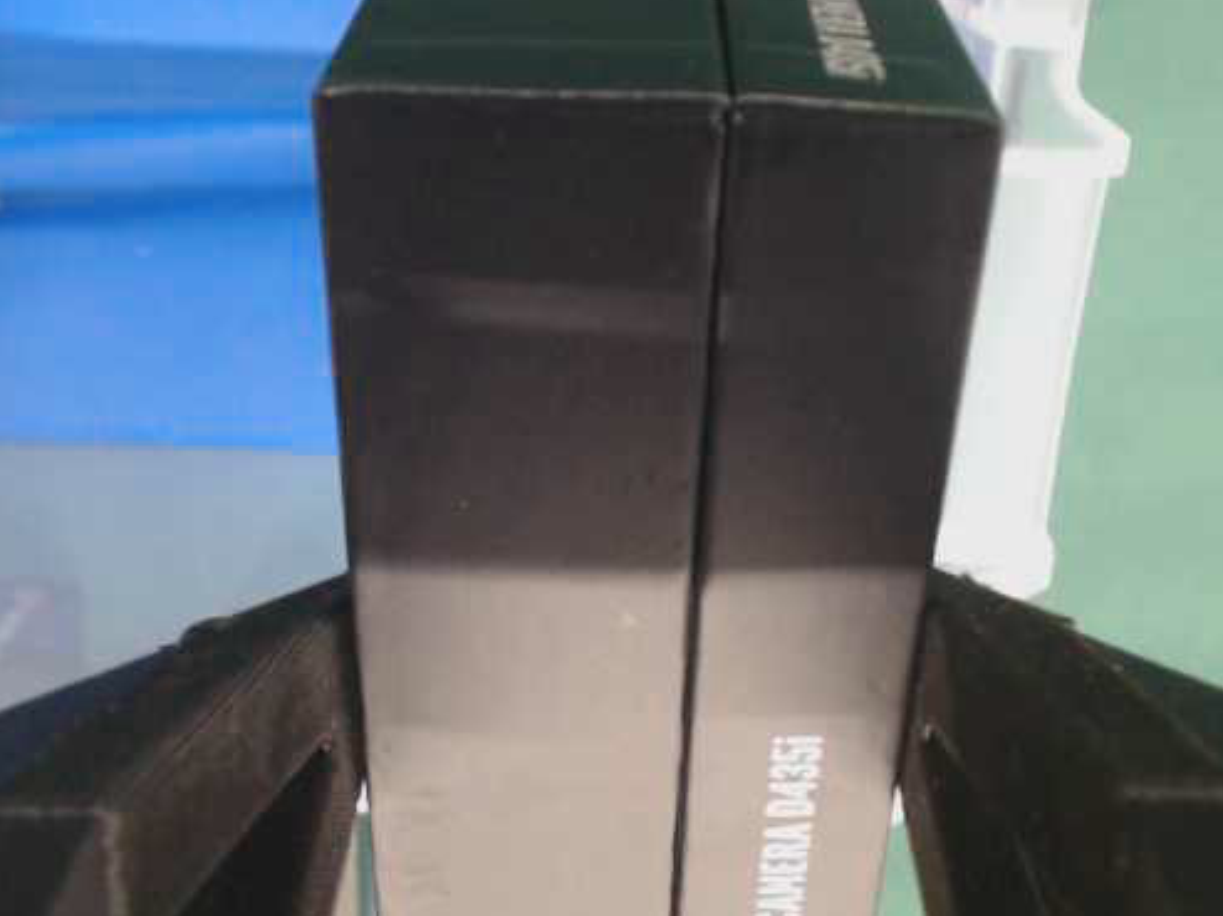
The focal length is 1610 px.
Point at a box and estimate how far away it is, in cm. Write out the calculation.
Position in the image: (649, 310)
Opposite edges: (347, 513), (939, 513)
Apparent span = 939 - 347 = 592 px
Actual span ~ 5.1 cm
Distance from the camera = focal length * actual span / apparent span = 1610 * 5.1 / 592 = 13.9 cm
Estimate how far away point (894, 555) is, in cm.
14.2
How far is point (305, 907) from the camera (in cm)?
13.4
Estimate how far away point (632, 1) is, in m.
0.135
